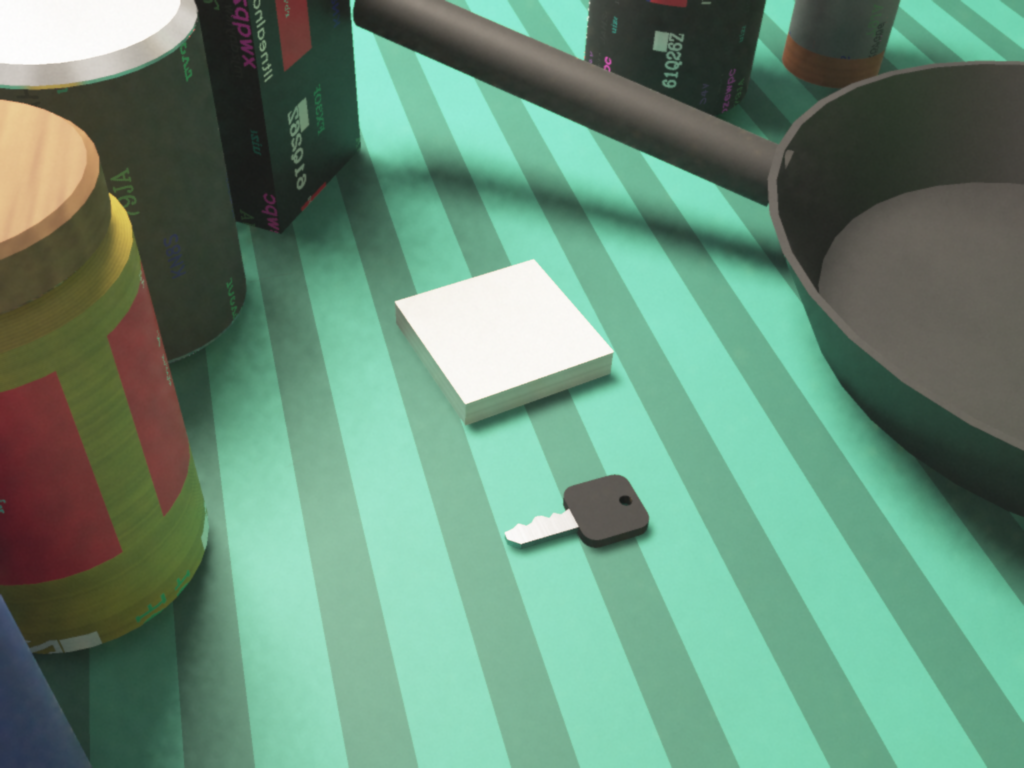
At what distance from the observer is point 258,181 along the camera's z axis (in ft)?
1.28

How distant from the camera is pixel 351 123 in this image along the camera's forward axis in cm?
43.4

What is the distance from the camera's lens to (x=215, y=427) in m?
0.33

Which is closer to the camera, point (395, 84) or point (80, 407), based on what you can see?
point (80, 407)

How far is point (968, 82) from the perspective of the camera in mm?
430

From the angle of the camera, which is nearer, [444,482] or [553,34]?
[444,482]

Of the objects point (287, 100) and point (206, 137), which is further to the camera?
point (287, 100)

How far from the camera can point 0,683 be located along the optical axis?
0.18 m

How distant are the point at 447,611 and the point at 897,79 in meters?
0.28

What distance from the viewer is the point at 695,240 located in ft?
1.35

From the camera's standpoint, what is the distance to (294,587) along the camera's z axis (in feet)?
0.95

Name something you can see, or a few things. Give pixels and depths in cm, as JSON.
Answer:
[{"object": "key", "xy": [589, 516], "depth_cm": 30.8}]

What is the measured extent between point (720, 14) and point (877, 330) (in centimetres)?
15.3

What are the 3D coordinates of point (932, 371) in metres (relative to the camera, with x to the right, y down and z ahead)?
(0.142, -0.004, 0.357)

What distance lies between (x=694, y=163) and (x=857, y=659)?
0.19 metres

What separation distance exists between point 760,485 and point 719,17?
0.21 m

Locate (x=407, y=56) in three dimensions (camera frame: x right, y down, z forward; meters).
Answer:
(-0.050, -0.158, 0.509)

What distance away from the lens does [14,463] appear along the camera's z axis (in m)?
0.22
